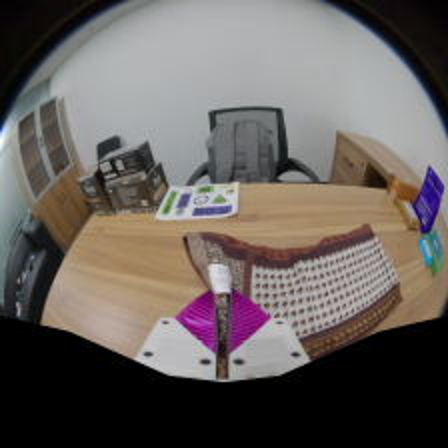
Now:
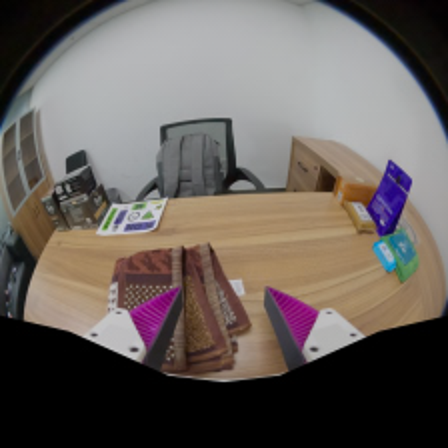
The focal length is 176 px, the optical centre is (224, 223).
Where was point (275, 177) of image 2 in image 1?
[316, 170]
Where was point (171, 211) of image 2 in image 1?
[246, 196]
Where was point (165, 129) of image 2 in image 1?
[213, 114]
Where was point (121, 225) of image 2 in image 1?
[187, 208]
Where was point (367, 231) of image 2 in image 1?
[414, 228]
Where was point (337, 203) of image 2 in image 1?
[390, 199]
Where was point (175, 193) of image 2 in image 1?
[229, 179]
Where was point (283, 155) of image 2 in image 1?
[324, 148]
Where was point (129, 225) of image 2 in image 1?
[197, 209]
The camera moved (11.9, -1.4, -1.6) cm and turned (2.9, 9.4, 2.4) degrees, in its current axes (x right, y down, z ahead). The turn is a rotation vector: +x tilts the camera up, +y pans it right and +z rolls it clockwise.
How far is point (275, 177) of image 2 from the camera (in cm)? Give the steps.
Match in image 1: (316, 170)
Lens distortion: too large to triangulate
Estimated depth ≈ 165.1 cm
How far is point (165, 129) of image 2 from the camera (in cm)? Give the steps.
Match in image 1: (213, 114)
Lens distortion: too large to triangulate
Estimated depth ≈ 84.9 cm
